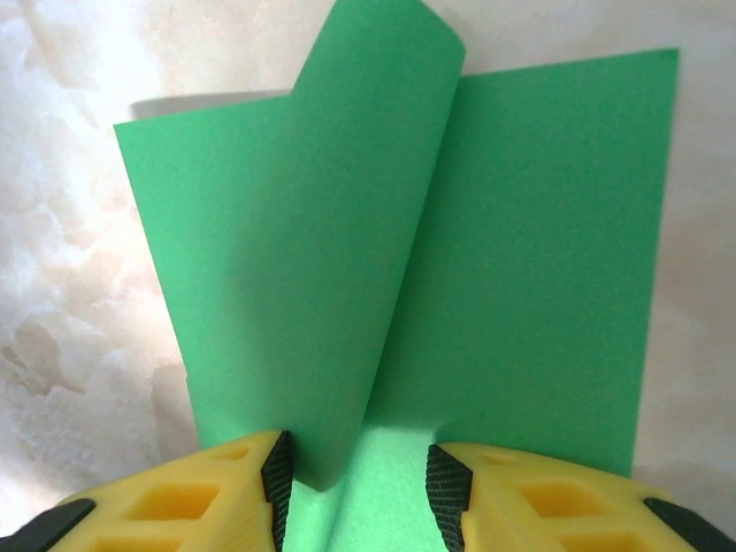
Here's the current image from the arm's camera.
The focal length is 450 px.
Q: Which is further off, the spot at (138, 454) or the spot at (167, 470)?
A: the spot at (138, 454)
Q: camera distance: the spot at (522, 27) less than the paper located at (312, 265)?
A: yes
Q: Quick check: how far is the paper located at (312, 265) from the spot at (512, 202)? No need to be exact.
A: 4 cm
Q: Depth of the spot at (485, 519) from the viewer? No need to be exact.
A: 7 cm
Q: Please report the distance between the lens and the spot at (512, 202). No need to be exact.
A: 7 cm
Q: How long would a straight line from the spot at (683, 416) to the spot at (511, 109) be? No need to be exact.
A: 5 cm
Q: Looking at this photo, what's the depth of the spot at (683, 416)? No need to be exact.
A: 7 cm
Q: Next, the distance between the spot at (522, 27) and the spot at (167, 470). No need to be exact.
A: 8 cm
